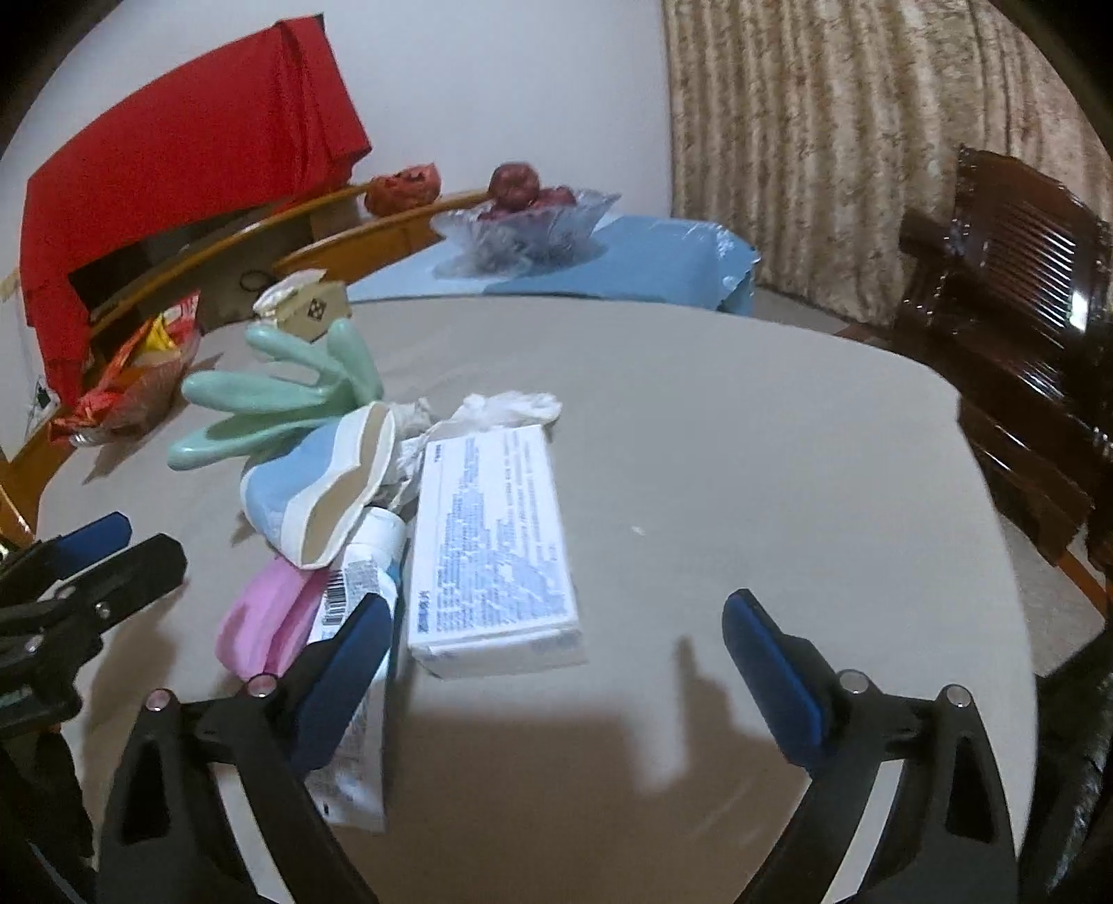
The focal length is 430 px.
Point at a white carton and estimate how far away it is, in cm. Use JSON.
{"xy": [491, 550], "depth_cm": 14.5}
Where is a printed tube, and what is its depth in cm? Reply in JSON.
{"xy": [366, 742], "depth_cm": 11.6}
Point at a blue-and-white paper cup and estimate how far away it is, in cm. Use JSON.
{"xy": [321, 487], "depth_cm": 16.0}
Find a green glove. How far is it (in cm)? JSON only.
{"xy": [272, 397], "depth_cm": 16.7}
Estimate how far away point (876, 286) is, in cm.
137.7
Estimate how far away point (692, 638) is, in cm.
14.4
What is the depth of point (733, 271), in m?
0.71
